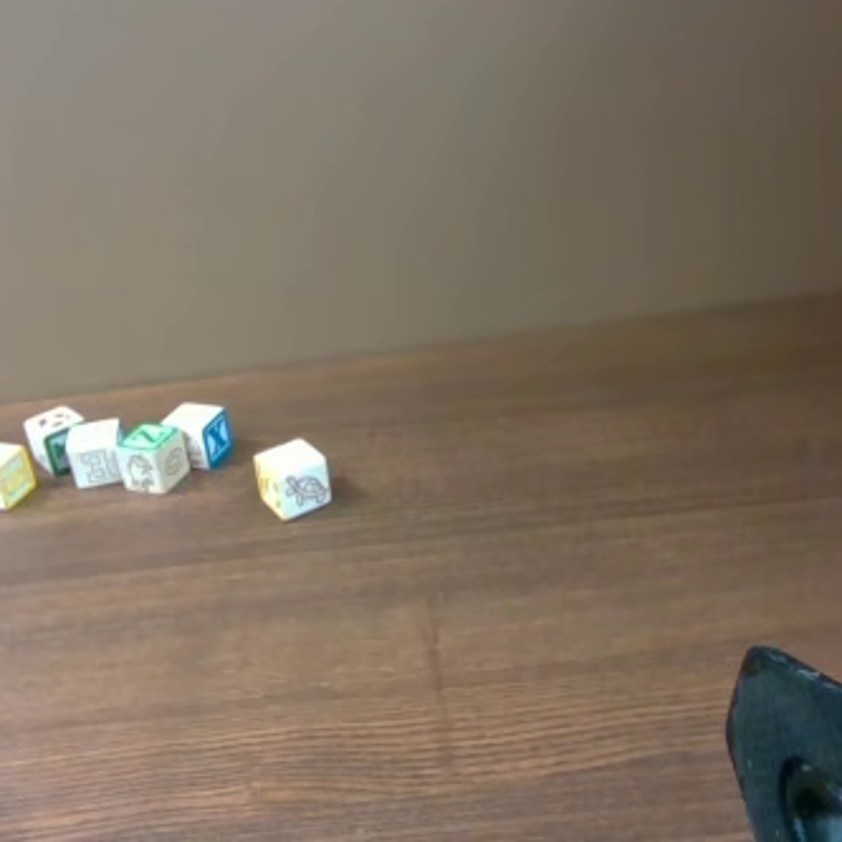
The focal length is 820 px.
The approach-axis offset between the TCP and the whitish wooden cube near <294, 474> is 314 mm.
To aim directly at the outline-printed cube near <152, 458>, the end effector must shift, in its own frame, down.
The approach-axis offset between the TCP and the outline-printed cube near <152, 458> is 348 mm.
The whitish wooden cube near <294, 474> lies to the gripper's left.
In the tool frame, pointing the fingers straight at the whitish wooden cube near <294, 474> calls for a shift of 23 mm to the left and 158 mm down.
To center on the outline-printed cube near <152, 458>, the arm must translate left.
